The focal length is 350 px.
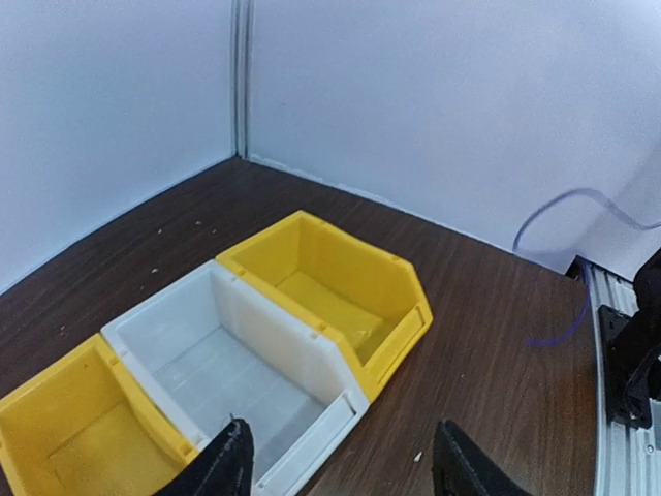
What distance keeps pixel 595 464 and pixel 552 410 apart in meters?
0.077

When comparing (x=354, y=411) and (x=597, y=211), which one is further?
(x=597, y=211)

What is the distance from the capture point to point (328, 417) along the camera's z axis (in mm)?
231

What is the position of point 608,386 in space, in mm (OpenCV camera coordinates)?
(312, 149, 300)

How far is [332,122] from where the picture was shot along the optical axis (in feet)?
1.976

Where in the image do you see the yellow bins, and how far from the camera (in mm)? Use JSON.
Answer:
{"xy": [398, 310], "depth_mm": 347}

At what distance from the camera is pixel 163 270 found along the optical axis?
395mm

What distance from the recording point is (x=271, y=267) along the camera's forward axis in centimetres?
36.8

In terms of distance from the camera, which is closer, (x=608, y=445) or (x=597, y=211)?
(x=608, y=445)

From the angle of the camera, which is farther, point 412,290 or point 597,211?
point 597,211

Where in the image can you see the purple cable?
[566,194]

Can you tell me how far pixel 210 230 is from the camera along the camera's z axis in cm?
46.7

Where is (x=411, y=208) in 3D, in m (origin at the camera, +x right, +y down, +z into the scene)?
(0.131, -0.090, 0.615)

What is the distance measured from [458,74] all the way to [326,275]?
1.177 ft

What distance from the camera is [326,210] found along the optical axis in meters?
0.538

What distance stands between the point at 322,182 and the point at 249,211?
20.6 centimetres

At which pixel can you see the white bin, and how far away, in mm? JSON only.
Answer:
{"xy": [310, 341], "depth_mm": 245}

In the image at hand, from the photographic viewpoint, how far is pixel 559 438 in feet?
0.853

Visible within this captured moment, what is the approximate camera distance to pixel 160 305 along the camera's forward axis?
0.840 feet

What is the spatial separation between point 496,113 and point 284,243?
1.210ft
